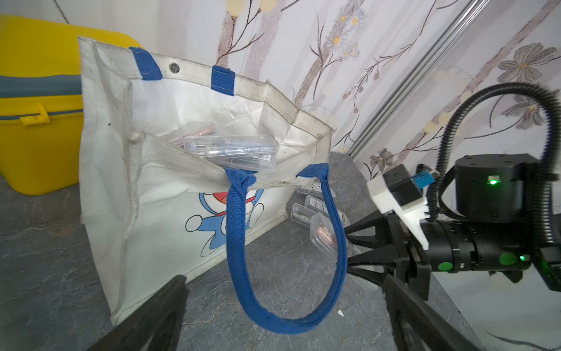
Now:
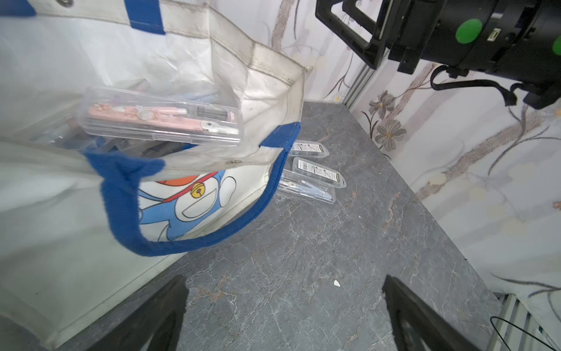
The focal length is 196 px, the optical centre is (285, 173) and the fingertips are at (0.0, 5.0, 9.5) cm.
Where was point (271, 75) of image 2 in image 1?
[306, 131]
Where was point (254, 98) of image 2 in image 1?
[289, 144]
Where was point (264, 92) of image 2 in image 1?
[297, 141]
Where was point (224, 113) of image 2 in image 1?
[275, 152]
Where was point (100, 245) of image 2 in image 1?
[174, 239]
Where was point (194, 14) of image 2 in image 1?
[258, 87]
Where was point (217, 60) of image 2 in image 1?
[266, 116]
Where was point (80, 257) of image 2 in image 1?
[161, 245]
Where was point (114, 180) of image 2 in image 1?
[237, 186]
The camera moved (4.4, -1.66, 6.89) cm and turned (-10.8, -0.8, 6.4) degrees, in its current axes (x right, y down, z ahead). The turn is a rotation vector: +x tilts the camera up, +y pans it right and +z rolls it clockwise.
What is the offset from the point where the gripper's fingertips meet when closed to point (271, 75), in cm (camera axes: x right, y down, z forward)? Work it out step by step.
In image 1: (306, 131)
Lens distortion: small
Corrected for the turn = (306, 131) rotated by (10.8, 0.8, -6.4) degrees = (303, 88)
Parallax in x = 303 − 271 = 32 px
Pixels from centre = 303 − 285 = 18 px
Depth = (focal length × move right − pixels from centre × move ahead) ÷ parallax = (196 × 4.4 − 18 × 6.89) ÷ 32 = (862.4 − 124.02) ÷ 32 = 738.38 ÷ 32 = 23.1 cm
Right of the camera ≈ -1.6 cm
Down from the camera ≈ -10.7 cm
From the fingertips = (right, down, depth) − fingertips = (-1.6, -10.7, 23.1) − (0.0, 5.0, 9.5) = (-1.6, -15.7, 13.6) cm
Would the fingertips close on that exact spot? no
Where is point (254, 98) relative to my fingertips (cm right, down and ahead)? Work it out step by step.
In image 1: (289, 144)
Lens distortion: small
Corrected for the turn = (289, 144) rotated by (10.8, 0.8, -6.4) degrees = (286, 104)
Parallax in x = 286 − 254 = 32 px
Pixels from centre = 286 − 285 = 1 px
Depth = (focal length × move right − pixels from centre × move ahead) ÷ parallax = (196 × 4.4 − 1 × 6.89) ÷ 32 = (862.4 − 6.89) ÷ 32 = 855.51 ÷ 32 = 26.7 cm
Right of the camera ≈ -4.2 cm
Down from the camera ≈ -9.6 cm
From the fingertips = (right, down, depth) − fingertips = (-4.2, -9.6, 26.7) − (0.0, 5.0, 9.5) = (-4.2, -14.6, 17.2) cm
Would the fingertips close on that exact spot? no
